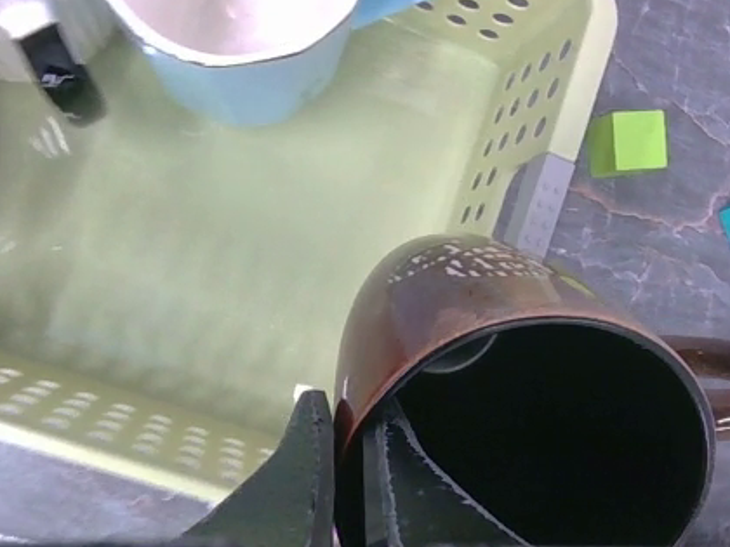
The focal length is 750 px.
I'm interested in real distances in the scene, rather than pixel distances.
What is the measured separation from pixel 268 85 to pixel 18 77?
4.78 inches

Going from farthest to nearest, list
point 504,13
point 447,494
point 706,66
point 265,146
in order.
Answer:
point 706,66 → point 265,146 → point 504,13 → point 447,494

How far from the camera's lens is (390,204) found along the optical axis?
12.94 inches

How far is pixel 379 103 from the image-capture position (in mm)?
328

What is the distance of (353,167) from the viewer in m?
0.326

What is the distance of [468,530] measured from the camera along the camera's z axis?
80 millimetres

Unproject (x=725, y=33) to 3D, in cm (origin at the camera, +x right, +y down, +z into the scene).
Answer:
(17.1, -11.3, 36.3)

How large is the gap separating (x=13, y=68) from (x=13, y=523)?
0.179m

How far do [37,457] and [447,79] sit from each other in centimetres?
23.6

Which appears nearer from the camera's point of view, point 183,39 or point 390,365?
point 390,365

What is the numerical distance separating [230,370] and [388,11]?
15.5cm

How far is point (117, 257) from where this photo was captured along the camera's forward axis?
0.309 meters

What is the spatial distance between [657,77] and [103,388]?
0.931 ft

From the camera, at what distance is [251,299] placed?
31.7cm

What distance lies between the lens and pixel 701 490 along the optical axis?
0.129m

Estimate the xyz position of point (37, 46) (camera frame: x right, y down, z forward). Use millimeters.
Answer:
(-97, -67, 224)

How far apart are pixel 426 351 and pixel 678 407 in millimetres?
51

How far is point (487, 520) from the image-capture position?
0.082 metres

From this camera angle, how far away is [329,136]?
32.5 cm

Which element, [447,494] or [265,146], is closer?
[447,494]

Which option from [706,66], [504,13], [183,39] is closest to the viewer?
[183,39]

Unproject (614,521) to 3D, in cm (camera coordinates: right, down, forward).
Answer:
(4.8, 4.8, 14.2)
